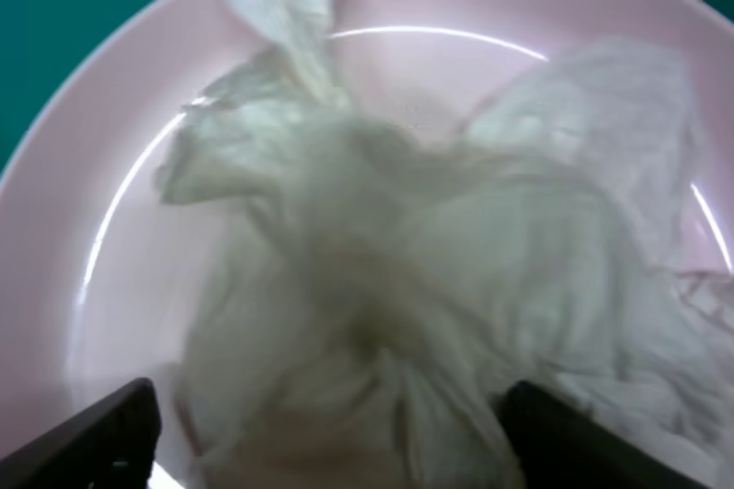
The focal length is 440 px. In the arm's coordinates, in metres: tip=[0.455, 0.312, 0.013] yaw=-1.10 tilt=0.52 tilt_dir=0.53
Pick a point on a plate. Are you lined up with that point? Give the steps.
Plate: at (86, 270)
Spot straight below the gripper: (329, 397)
Offset right in the image: about -0.058 m
Offset up in the image: about 0.029 m
Image right, in the arm's axes = (cos(yaw), sin(yaw)) = (cos(-1.10), sin(-1.10)) = (0.454, -0.891)
Image up, in the arm's axes = (-sin(yaw), cos(yaw)) = (0.891, 0.454)
Move = offset right * image right + offset up * image up = -0.058 * (0.454, -0.891) + 0.029 * (0.891, 0.454) = (0.000, 0.065) m
New position = tip + move = (0.455, 0.312) + (0.000, 0.065) = (0.455, 0.377) m
Distance to move = sqrt(0.000^2 + 0.065^2) = 0.065 m
Lined up (within 0.02 m)? 0.065 >= 0.02, so no
